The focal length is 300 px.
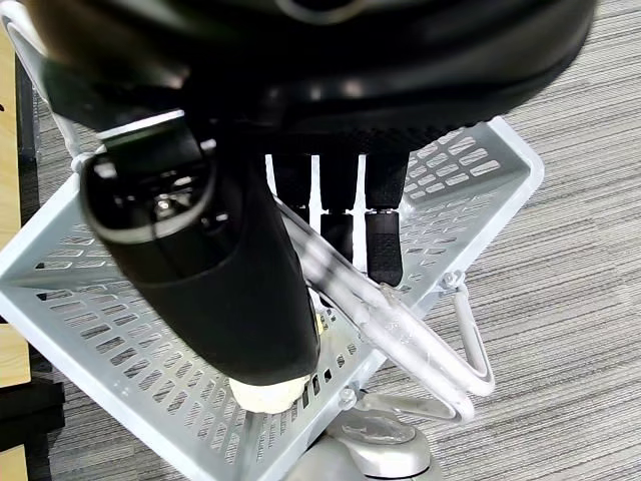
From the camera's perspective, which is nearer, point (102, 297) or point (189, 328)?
point (189, 328)

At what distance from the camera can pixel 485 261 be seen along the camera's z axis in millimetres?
602

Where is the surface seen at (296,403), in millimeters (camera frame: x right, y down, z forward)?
(-19, 132, 258)

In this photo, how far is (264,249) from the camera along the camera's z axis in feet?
0.229

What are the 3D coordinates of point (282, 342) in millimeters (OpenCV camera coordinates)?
(-10, 27, 87)

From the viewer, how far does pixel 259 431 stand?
0.265m

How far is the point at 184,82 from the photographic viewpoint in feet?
0.161

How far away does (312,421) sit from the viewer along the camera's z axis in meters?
0.231

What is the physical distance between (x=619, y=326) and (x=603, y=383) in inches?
4.35

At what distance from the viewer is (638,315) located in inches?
21.97

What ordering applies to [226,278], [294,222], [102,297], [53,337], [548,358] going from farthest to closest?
[548,358]
[102,297]
[53,337]
[294,222]
[226,278]

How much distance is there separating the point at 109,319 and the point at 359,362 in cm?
22.6

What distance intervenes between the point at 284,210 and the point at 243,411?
0.248 m

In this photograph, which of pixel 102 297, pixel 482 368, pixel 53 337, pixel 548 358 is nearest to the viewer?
pixel 482 368

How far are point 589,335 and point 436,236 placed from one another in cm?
50.4

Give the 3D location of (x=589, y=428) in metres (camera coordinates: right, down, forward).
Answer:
(0.475, 0.315, 0.523)

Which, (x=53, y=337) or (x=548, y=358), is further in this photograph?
(x=548, y=358)

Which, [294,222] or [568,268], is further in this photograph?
[568,268]

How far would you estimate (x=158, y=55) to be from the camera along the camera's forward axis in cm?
4.5

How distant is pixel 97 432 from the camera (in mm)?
565

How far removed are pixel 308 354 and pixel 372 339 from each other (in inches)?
1.22

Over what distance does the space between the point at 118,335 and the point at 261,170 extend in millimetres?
279

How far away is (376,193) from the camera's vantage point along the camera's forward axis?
0.396 feet
